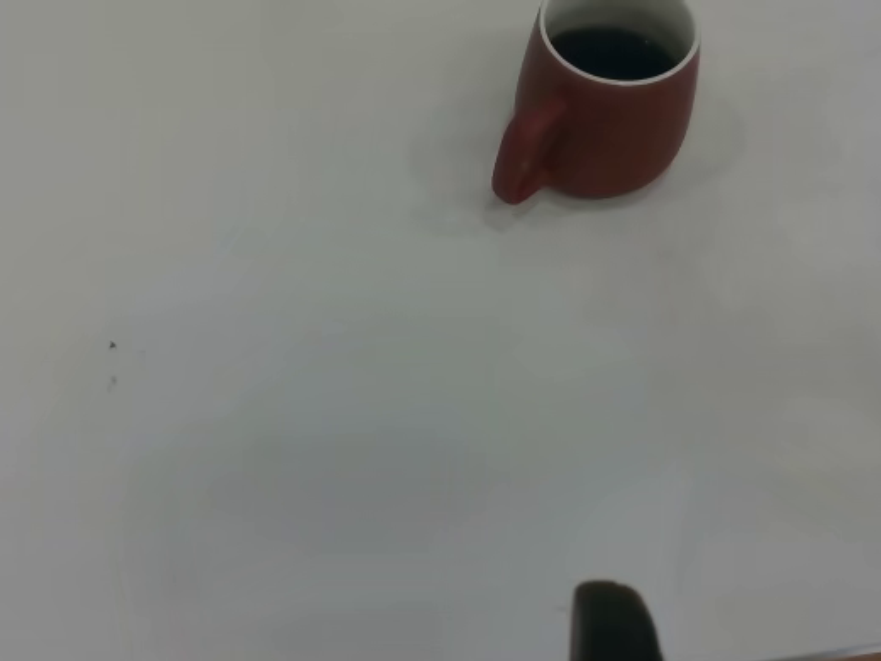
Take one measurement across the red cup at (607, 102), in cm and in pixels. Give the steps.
True span ≈ 9.0 cm
Edge pixels: (514, 102), (693, 102)
Span in the image = 693 - 514 = 179 px
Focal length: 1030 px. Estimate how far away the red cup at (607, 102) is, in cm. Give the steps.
Distance = focal length * true span / span in the image = 1030 * 9.0 / 179 = 51.8 cm
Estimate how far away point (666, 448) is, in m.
0.51
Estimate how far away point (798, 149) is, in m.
0.57
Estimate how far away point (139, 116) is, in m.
0.59
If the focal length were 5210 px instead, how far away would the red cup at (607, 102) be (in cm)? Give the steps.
Distance = focal length * true span / span in the image = 5210 * 9.0 / 179 = 262.0 cm
